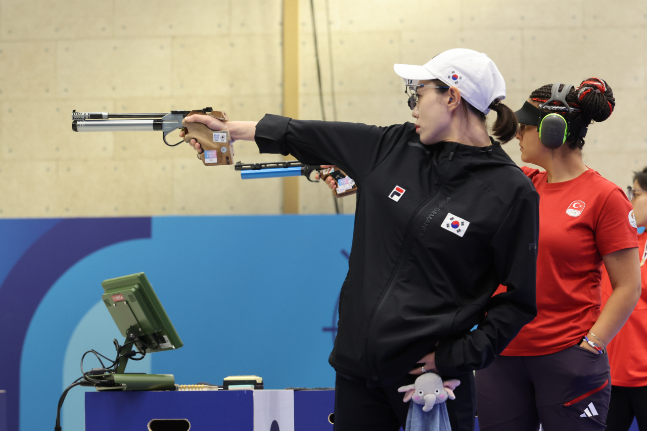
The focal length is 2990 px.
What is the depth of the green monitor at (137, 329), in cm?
806.9
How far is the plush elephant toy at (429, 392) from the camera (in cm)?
710.7
